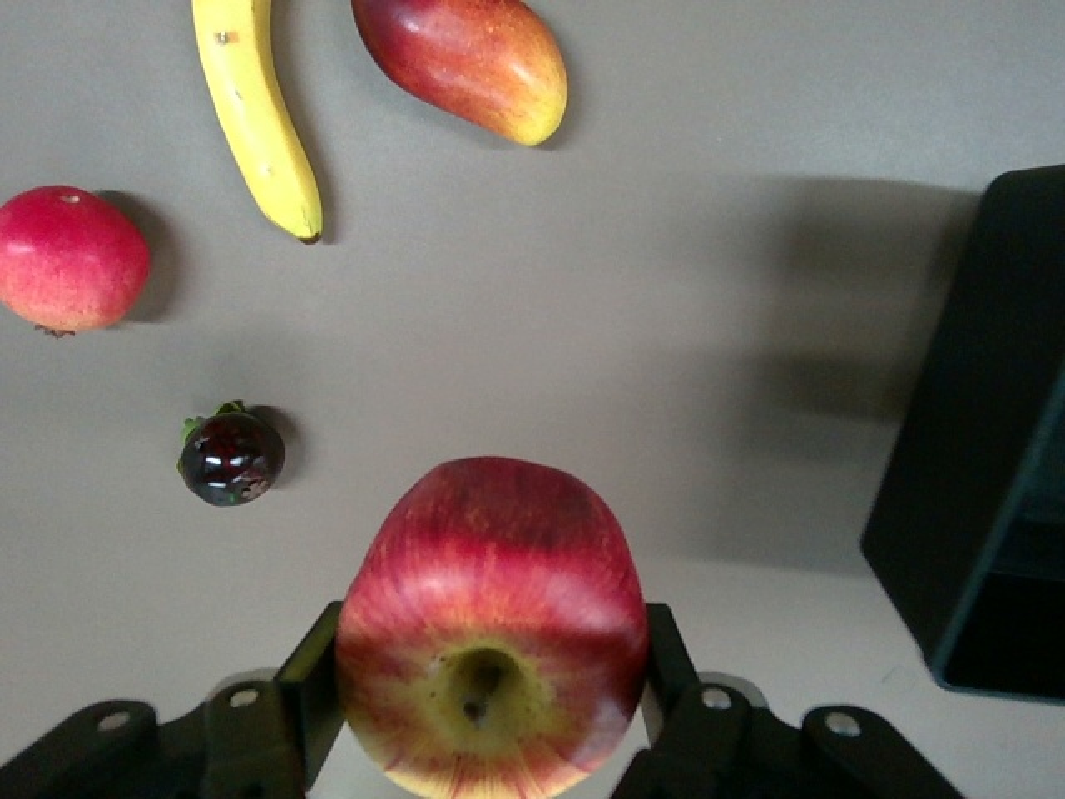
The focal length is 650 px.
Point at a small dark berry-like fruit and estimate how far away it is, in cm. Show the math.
Location: (228, 460)
Edge pixels: (210, 416), (252, 500)
Size in the image = sqrt((252 - 210)^2 + (500 - 416)^2) = 94 px
Real size: about 5.8 cm
Depth = focal length * real size / size in the image = 650 * 5.8 / 94 = 40.1 cm
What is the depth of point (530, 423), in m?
0.428
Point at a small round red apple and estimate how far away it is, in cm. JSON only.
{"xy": [495, 631], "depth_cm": 12.2}
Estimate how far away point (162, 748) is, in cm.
10.4
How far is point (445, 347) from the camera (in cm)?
41.3
